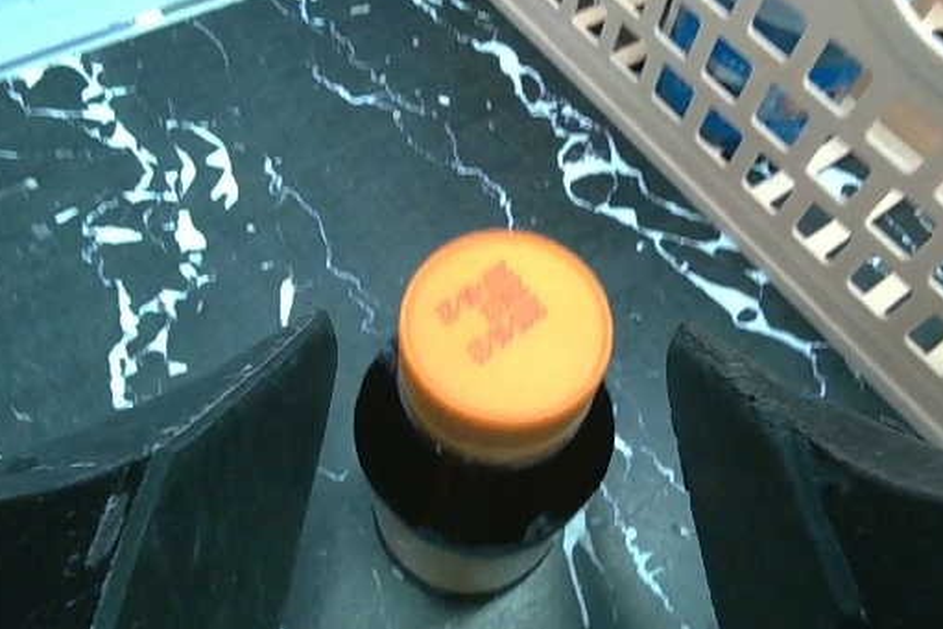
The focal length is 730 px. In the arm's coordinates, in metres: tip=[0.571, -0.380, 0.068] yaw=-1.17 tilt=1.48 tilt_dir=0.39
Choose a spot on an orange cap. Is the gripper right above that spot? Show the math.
Orange cap: at (504, 314)
Going straight down, the gripper lands at: (476, 426)
Error right in the image ≈ -0.004 m
Error up in the image ≈ -0.023 m (as if seen from straight overhead; perspective puts the point's pixel above the landing spot)
Image right, in the arm's axes = (cos(yaw), sin(yaw)) = (cos(-1.17), sin(-1.17)) = (0.390, -0.921)
Image up, in the arm's axes = (-sin(yaw), cos(yaw)) = (0.921, 0.390)
Move = error right · image right + error up · image up = -0.004 · (0.390, -0.921) + (-0.023) · (0.921, 0.390) = (-0.023, -0.005) m
New position = tip + move = (0.571, -0.380) + (-0.023, -0.005) = (0.548, -0.385) m
Distance to move = √((-0.023)² + (-0.005)²) = 0.024 m
Lined up (within 0.02 m)? 0.024 ≥ 0.02, so no
